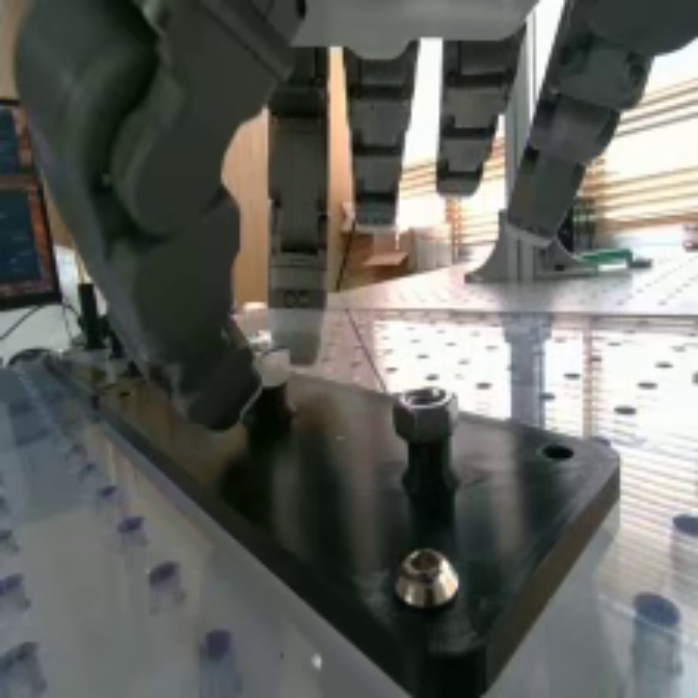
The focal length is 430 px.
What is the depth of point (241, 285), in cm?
296.4
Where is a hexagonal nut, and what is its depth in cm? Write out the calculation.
Pixel: (425, 415)
Opposite edges: (394, 414), (456, 414)
Size in the image = 456 - 394 = 62 px
Actual size ~ 1.3 cm
Distance = focal length * actual size / size in the image = 430 * 1.3 / 62 = 9.0 cm
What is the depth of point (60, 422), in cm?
19.4
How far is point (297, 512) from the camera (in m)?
0.090
